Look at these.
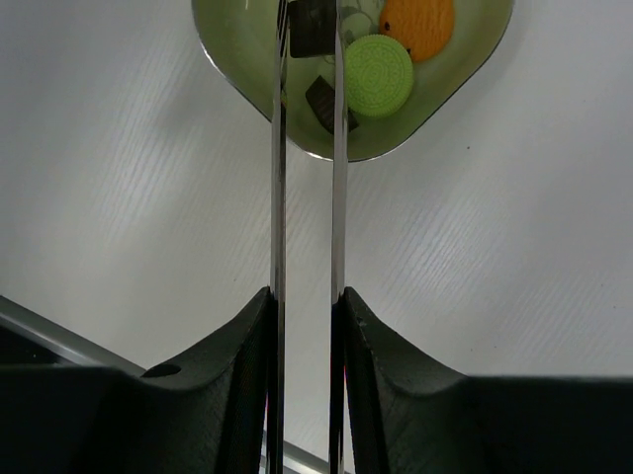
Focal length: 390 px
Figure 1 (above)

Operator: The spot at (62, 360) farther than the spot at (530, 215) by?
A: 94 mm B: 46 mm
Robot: B
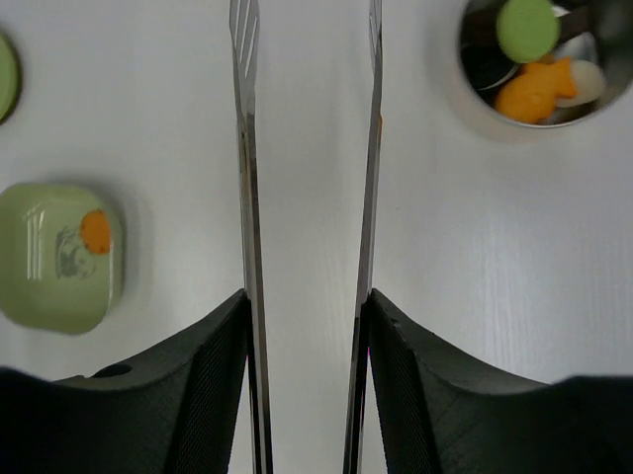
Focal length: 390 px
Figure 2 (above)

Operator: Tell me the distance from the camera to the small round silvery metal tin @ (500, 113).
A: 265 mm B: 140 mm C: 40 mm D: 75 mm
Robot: A
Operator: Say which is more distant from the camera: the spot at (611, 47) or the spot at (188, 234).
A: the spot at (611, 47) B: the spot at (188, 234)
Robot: B
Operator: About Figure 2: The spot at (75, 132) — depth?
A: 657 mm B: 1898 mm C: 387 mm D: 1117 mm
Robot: C
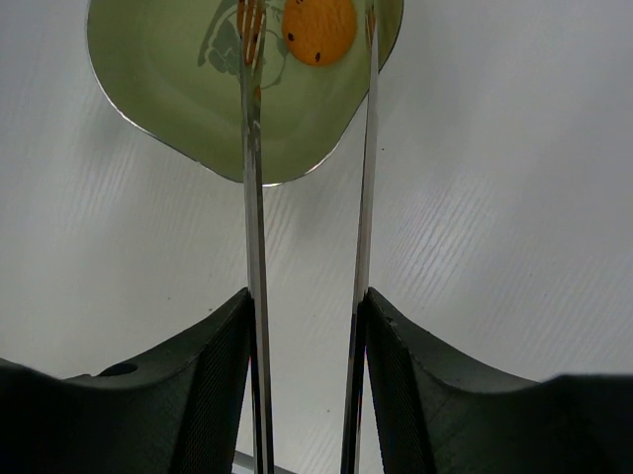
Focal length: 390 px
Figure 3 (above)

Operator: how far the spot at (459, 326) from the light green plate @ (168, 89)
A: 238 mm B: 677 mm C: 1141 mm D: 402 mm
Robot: A
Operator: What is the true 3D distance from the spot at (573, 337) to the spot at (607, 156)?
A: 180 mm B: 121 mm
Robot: B
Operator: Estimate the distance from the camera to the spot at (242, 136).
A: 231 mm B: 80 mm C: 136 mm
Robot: A
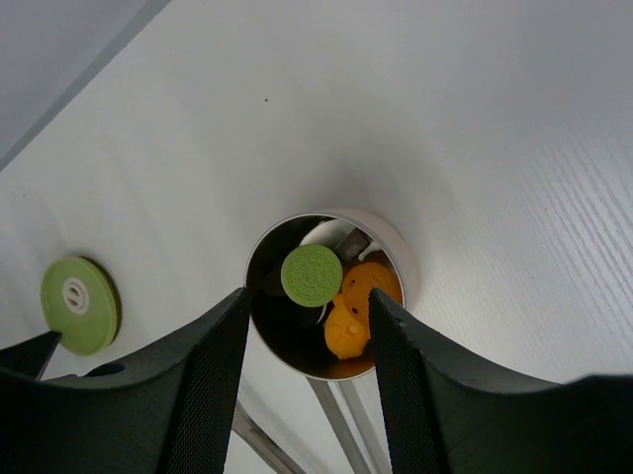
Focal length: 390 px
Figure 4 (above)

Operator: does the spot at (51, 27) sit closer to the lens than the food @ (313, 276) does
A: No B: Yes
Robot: A
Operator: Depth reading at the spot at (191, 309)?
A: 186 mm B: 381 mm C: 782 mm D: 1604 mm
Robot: B
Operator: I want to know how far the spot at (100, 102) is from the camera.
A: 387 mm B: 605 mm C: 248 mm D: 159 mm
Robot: A
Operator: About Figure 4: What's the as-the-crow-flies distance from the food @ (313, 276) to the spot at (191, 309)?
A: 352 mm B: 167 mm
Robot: B
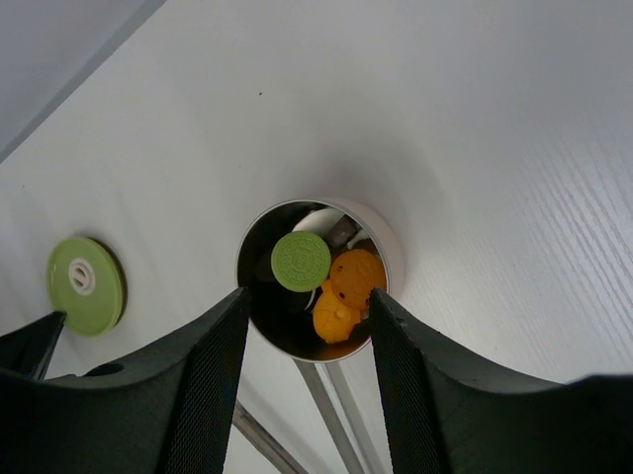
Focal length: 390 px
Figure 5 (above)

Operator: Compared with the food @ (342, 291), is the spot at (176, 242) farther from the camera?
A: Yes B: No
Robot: A
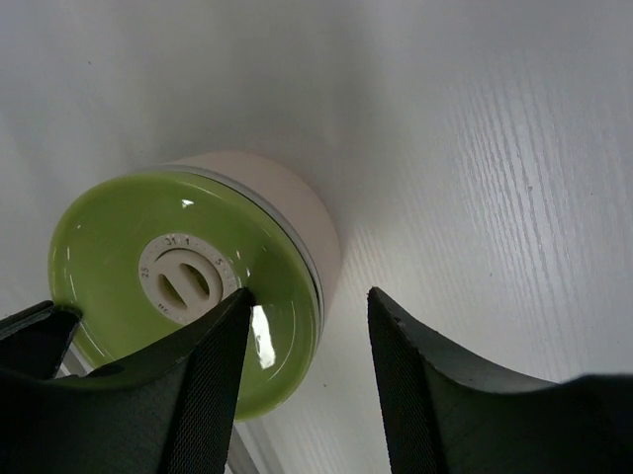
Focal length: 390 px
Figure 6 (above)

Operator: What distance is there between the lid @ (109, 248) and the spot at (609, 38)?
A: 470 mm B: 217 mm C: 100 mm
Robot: B
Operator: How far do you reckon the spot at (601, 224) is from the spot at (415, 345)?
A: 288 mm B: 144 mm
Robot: B
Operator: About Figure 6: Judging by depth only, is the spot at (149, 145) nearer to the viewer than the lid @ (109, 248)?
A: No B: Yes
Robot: A
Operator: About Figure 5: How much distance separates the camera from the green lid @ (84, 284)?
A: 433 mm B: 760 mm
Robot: A
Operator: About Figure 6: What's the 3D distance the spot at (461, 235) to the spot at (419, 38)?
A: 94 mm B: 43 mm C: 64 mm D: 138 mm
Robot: A
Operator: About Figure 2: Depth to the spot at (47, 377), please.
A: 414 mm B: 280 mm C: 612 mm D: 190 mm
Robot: A
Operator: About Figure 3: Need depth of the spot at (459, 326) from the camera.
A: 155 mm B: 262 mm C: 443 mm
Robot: B
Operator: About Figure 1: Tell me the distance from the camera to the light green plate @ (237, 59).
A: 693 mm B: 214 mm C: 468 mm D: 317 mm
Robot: B
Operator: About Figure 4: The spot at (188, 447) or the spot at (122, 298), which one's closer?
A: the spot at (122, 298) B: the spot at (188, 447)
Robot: B
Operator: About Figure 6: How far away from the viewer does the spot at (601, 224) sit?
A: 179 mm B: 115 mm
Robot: A
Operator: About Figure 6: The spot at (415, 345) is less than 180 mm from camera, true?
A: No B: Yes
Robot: B
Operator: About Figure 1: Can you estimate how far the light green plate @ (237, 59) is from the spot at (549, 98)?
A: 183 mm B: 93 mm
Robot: A
